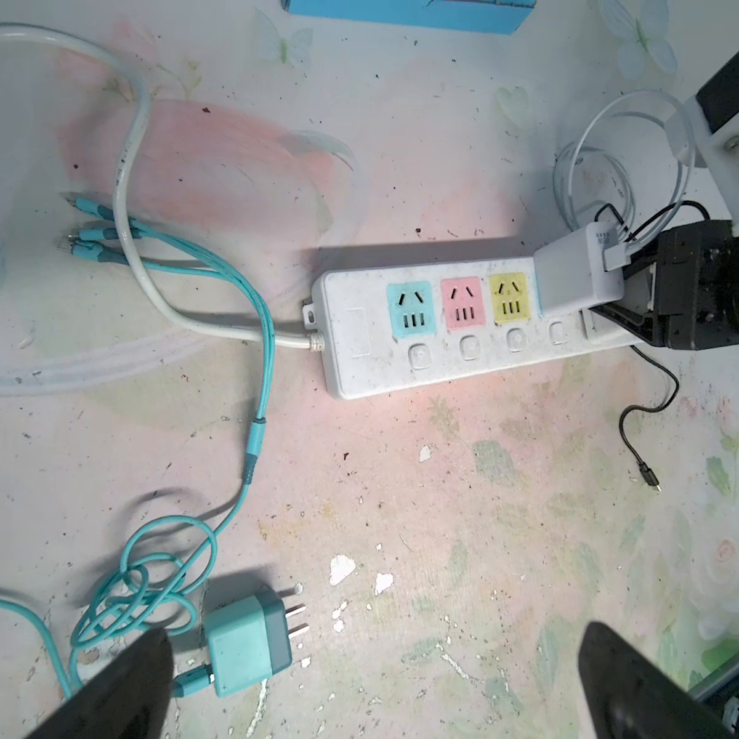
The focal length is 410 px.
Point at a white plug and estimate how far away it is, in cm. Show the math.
Location: (575, 283)
Opposite edges: (535, 276), (605, 262)
Size in the image = √((605 - 535)² + (276 - 262)²) = 71 px
Real size ≈ 4.8 cm
Distance = focal length × real size / size in the image = 410 × 4.8 / 71 = 27.7 cm
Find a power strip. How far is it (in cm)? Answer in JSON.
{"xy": [419, 324], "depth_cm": 28.0}
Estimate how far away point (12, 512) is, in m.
0.225
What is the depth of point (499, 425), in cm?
34.0
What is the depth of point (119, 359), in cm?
24.3
